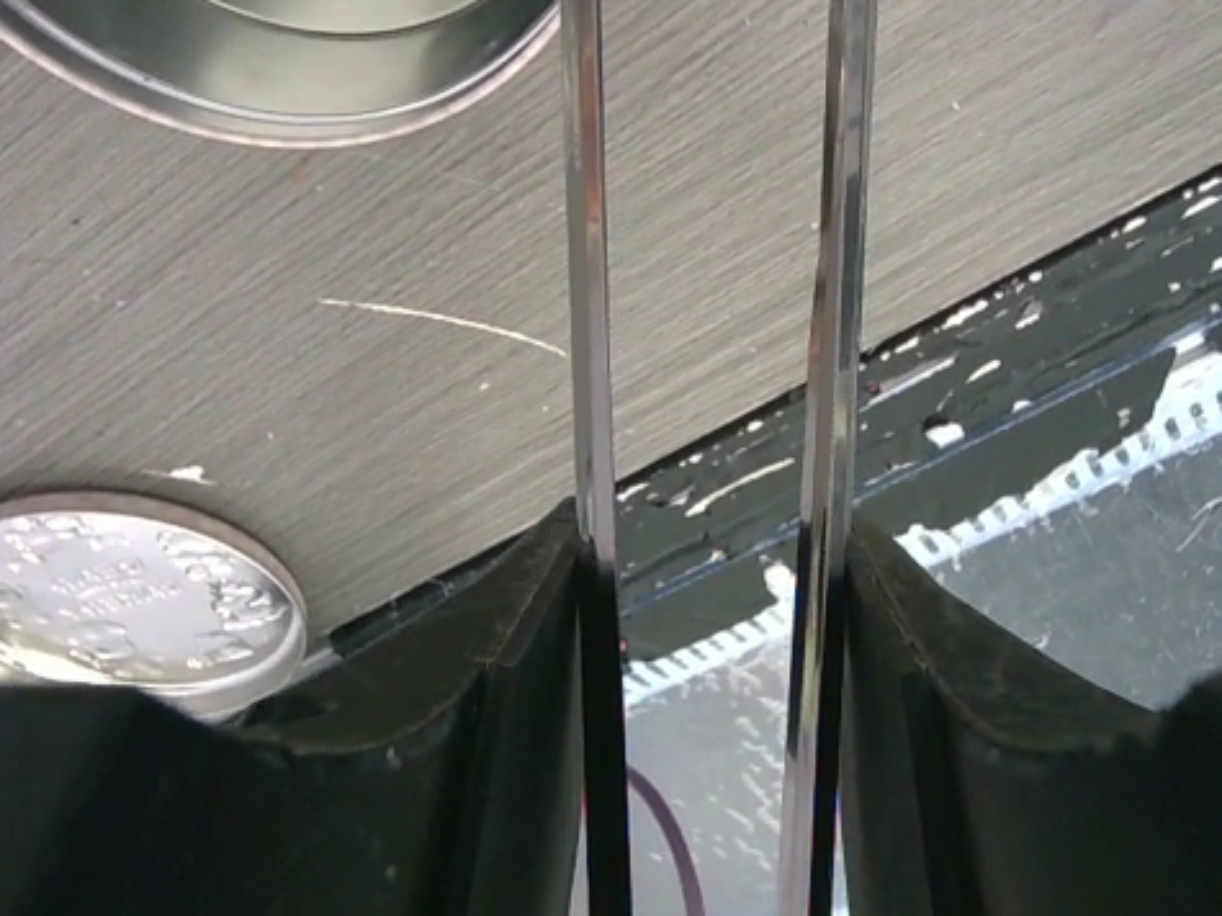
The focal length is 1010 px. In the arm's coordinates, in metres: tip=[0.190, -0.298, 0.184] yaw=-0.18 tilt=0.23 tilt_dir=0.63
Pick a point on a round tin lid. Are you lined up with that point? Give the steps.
Round tin lid: at (81, 587)
Where the gripper would land: (619, 63)
Offset right in the image ≈ -0.219 m
Offset up in the image ≈ -0.199 m
Image right, in the arm's axes = (cos(yaw), sin(yaw)) = (cos(-0.18), sin(-0.18)) = (0.984, -0.179)
Image up, in the arm's axes = (-sin(yaw), cos(yaw)) = (0.179, 0.984)
Move = offset right · image right + offset up · image up = -0.219 · (0.984, -0.179) + (-0.199) · (0.179, 0.984) = (-0.251, -0.157) m
New position = tip + move = (0.190, -0.298) + (-0.251, -0.157) = (-0.061, -0.455) m
Distance to move = √((-0.251)² + (-0.157)²) = 0.296 m
Lined up (within 0.02 m)? 0.296 ≥ 0.02, so no
